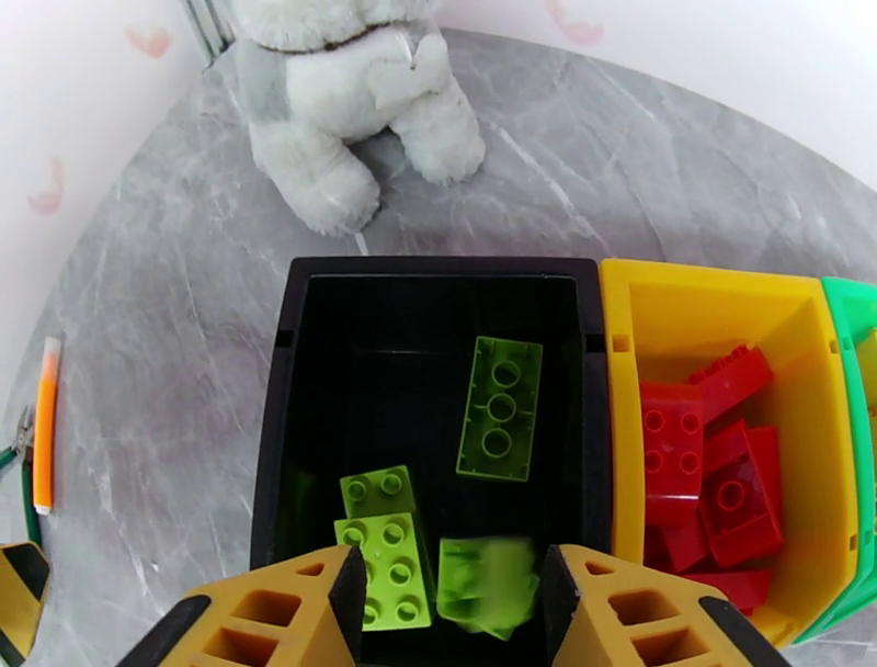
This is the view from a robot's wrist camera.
vertically in the picture, does the black bin at (274, 439) go down or up to reach the yellow bin at (702, 290)?
A) up B) down
Answer:
A) up
Using the wrist camera's axes, express the position of the blurred green brick at (488, 584) relative to the yellow bin at (702, 290) as left/right, up/down and forward/back distances.
A) right: 8.8 cm / up: 10.9 cm / back: 1.4 cm B) left: 8.8 cm / up: 10.9 cm / back: 1.4 cm C) left: 8.8 cm / down: 10.9 cm / back: 1.4 cm D) right: 8.8 cm / down: 10.9 cm / back: 1.4 cm
Answer:
C) left: 8.8 cm / down: 10.9 cm / back: 1.4 cm
pick one, left or right: which side of the yellow bin at (702, 290) is the black bin at (274, 439) on in the picture?
A) right B) left
Answer:
B) left
After the gripper moves 3 cm in its pointing direction, are the fingertips beyond the point level with the black bin at (274, 439)?
A) Yes B) No
Answer:
B) No
